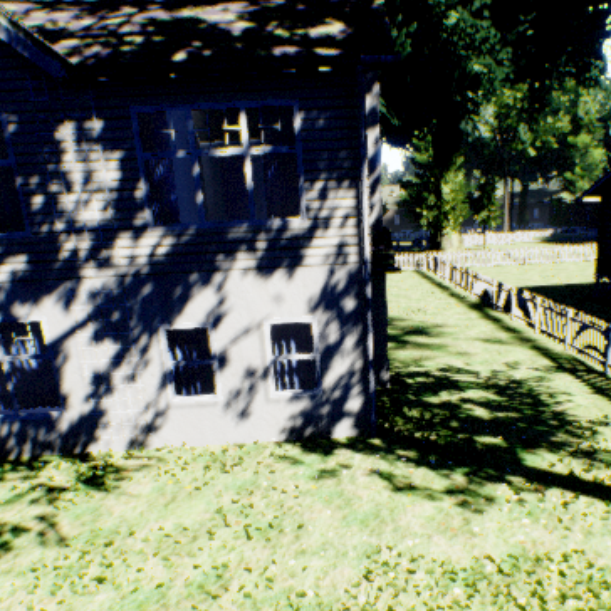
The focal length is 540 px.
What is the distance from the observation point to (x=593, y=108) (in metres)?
71.3

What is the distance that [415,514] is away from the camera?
771 cm

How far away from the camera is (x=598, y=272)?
968 inches

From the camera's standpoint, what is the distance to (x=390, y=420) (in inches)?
454

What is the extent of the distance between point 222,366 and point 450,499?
5069mm

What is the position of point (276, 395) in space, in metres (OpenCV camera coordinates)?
(-0.55, 1.85, 10.69)

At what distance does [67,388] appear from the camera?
10883 mm

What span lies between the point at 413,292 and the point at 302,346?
19766 mm

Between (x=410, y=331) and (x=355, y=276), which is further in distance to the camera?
(x=410, y=331)

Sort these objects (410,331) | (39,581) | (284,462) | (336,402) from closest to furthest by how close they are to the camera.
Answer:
1. (39,581)
2. (284,462)
3. (336,402)
4. (410,331)

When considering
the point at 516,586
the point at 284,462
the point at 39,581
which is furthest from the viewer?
the point at 284,462

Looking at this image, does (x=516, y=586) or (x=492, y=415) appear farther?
(x=492, y=415)

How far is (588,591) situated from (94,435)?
928 centimetres

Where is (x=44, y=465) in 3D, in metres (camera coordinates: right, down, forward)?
(-5.02, 3.17, 10.53)

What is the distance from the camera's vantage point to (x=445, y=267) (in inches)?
1312

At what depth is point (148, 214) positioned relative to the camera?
10268 millimetres

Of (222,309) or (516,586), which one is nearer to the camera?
(516,586)

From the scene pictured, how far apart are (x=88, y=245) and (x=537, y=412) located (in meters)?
9.76

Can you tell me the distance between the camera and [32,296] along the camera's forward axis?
1061 cm

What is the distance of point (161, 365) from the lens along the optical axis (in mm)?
10731

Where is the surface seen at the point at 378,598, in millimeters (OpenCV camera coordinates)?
(880, 3517, 5985)

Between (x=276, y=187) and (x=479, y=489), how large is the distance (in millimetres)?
6574

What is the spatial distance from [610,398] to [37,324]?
12.5 m
